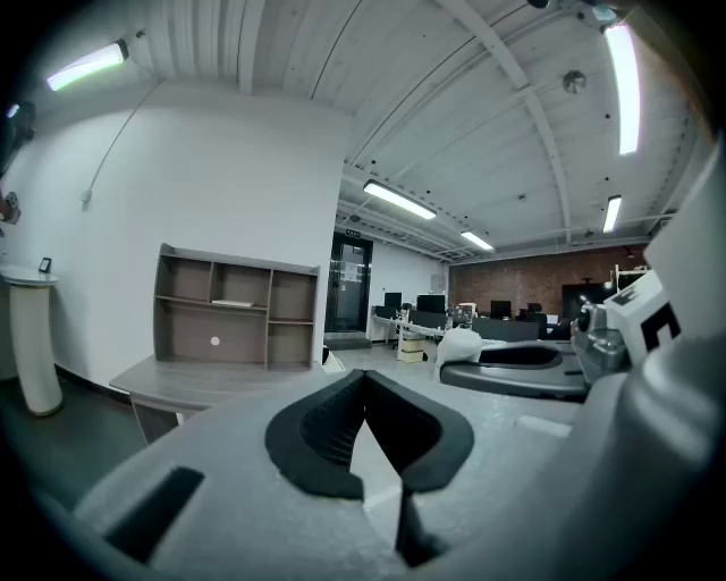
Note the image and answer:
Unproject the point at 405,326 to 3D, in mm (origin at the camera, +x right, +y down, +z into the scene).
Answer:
(764, 698, 3038)

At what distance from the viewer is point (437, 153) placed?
1.620 metres

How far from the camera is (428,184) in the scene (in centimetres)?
223.9

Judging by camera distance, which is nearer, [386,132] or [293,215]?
[293,215]

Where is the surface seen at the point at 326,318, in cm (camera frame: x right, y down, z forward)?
(-89.0, 71.0, 393.1)

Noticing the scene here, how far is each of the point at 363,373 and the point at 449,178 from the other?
2.774m

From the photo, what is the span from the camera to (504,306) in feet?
11.627

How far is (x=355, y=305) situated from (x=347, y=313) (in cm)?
28.7

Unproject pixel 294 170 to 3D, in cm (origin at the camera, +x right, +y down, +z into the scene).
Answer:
(-46.5, -78.8, 96.4)

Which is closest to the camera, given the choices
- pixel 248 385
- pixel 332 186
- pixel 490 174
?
pixel 248 385

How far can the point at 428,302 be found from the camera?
2741 millimetres

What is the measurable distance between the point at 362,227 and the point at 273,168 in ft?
10.071

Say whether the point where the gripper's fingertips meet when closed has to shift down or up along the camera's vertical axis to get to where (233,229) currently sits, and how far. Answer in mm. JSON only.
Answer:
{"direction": "up", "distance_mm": 386}

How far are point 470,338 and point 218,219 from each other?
1189mm

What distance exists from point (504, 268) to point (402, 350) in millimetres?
3769

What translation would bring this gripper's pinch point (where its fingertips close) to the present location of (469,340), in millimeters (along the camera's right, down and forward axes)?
(70, -14, 2)

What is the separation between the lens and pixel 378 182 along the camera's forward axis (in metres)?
1.767

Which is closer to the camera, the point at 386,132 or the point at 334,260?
the point at 386,132

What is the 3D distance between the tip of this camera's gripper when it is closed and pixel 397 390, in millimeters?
36

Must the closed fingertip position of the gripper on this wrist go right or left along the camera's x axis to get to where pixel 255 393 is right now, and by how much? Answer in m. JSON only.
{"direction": "left", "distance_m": 0.453}

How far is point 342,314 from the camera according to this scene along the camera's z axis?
13.510ft

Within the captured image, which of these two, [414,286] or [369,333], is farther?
[414,286]

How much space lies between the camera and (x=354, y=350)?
364.3cm

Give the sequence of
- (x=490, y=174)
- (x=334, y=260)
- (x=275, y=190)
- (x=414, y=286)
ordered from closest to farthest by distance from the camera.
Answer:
(x=275, y=190) → (x=490, y=174) → (x=334, y=260) → (x=414, y=286)

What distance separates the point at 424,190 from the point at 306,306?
8.291 ft

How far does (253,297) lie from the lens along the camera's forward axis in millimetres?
868

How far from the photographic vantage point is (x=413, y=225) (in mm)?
3501
